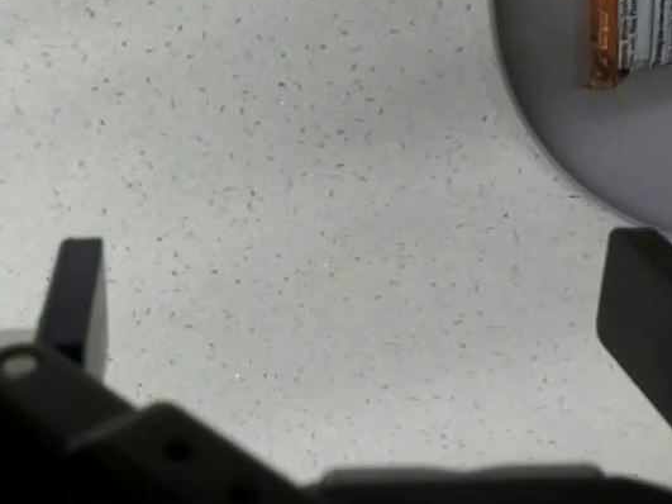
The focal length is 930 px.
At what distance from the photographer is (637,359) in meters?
0.16

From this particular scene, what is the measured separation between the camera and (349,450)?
0.47 meters

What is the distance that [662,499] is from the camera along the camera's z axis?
0.343 ft

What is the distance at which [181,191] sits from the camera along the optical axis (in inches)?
15.00

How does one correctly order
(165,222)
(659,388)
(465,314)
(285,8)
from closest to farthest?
(659,388), (285,8), (165,222), (465,314)

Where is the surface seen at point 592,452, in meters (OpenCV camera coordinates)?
(0.121, 0.096, 0.485)

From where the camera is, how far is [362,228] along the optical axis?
1.309 feet

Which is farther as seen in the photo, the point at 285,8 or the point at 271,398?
the point at 271,398

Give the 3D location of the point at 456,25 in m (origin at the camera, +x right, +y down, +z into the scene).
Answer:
(0.044, -0.085, 0.354)

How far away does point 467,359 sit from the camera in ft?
1.46

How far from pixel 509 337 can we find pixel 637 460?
104mm

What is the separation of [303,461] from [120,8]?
247 mm

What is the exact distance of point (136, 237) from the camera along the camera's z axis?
390 mm

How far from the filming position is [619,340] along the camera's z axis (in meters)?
0.17

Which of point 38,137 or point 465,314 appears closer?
point 38,137

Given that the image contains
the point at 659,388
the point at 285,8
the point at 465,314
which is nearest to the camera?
the point at 659,388

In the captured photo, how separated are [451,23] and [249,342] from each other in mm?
168

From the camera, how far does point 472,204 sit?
39.8 centimetres

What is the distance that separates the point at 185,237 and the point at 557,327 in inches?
6.72

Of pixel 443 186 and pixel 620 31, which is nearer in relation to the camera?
pixel 620 31

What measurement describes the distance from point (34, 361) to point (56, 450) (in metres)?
0.02

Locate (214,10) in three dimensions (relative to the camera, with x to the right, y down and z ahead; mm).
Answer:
(-45, -91, 340)

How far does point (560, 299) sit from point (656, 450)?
108mm
